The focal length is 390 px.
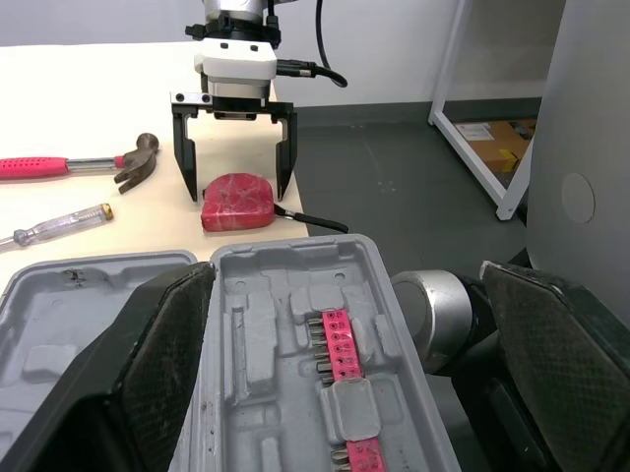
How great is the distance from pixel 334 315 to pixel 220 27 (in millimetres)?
229

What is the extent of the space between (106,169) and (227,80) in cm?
18.1

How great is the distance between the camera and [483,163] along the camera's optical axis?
156.2 cm

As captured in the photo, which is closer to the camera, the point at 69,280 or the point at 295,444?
the point at 295,444

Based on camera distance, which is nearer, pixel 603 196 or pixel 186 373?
pixel 186 373

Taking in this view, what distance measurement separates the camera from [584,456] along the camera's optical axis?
66mm

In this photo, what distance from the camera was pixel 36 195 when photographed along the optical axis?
343 millimetres

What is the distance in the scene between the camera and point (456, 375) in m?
0.311

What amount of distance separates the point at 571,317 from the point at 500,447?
223mm

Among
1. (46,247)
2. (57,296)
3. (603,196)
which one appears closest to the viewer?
(603,196)

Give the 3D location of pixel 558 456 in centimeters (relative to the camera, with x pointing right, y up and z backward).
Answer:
(4.5, -4.1, -7.2)

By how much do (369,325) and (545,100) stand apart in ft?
0.514

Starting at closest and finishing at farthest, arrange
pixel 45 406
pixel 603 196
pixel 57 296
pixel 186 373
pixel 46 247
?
pixel 45 406 < pixel 186 373 < pixel 603 196 < pixel 57 296 < pixel 46 247

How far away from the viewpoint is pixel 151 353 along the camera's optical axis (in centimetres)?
6.4

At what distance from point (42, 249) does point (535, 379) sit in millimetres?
341

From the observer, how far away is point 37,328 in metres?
0.246

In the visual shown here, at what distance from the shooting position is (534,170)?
0.196 meters

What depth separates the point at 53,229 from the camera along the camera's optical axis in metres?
0.306

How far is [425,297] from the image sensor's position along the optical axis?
33.3 cm

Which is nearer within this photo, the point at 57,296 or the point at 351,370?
the point at 351,370

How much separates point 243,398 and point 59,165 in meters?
0.285

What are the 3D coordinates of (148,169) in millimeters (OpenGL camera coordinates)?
(-158, 64, -362)

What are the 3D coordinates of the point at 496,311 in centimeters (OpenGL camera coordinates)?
(4.4, -1.8, -9.6)
